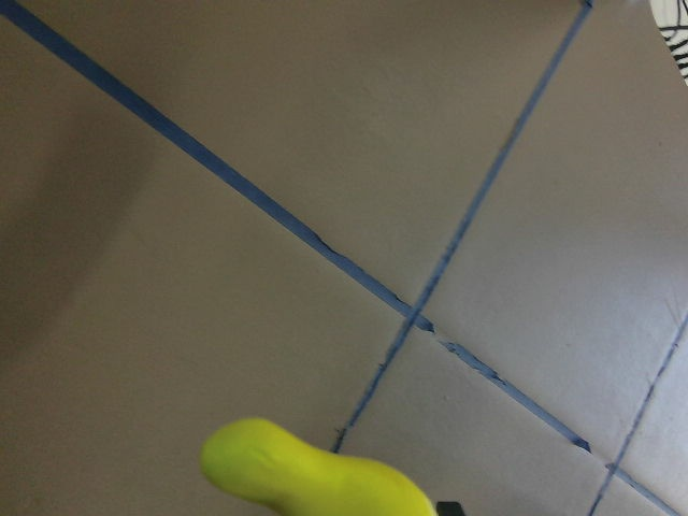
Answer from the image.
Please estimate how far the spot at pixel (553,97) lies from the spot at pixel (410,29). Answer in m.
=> 0.177 m.
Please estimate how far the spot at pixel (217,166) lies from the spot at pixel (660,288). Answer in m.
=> 0.585 m.
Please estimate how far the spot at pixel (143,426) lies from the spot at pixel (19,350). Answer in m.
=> 0.088 m.
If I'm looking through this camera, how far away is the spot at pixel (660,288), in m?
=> 0.635 m.
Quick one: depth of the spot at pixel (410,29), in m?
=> 0.377 m.
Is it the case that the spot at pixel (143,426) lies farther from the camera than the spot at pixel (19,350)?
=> Yes.
